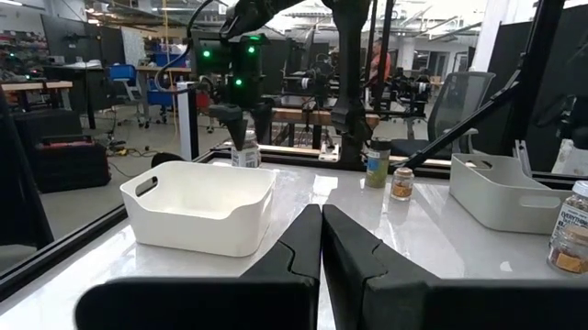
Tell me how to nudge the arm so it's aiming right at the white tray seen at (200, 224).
left 13.0 centimeters, then down 13.7 centimeters
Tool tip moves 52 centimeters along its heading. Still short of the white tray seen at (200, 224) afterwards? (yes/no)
no
